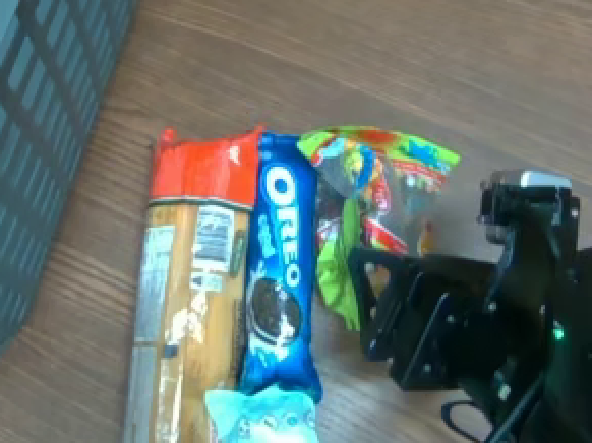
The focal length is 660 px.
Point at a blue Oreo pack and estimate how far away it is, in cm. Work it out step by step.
Pixel: (279, 250)
Opposite edges: (280, 384), (295, 137)
Apparent span = √((295 - 280)² + (384 - 137)²) = 247 px
Real span ≈ 17.9 cm
Depth = focal length × real span / apparent span = 660 × 17.9 / 247 = 47.8 cm
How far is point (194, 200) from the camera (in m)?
0.460
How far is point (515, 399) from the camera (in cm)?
31.3
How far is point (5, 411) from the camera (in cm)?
47.0
